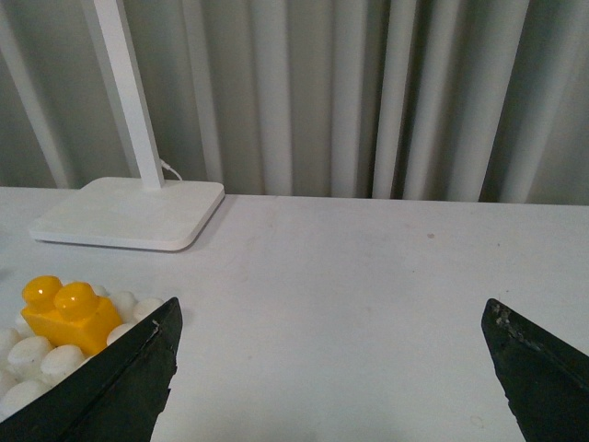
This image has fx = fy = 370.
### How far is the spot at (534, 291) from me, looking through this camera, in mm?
Roughly 356 millimeters.

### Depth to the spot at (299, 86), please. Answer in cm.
Depth: 50.8 centimeters.

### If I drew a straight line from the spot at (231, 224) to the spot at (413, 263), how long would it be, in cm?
They're about 22.7 centimeters apart.

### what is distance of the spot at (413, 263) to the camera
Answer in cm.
39.5 centimeters.

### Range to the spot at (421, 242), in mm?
I'd estimate 431 millimeters.

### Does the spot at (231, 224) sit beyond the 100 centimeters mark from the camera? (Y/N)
N

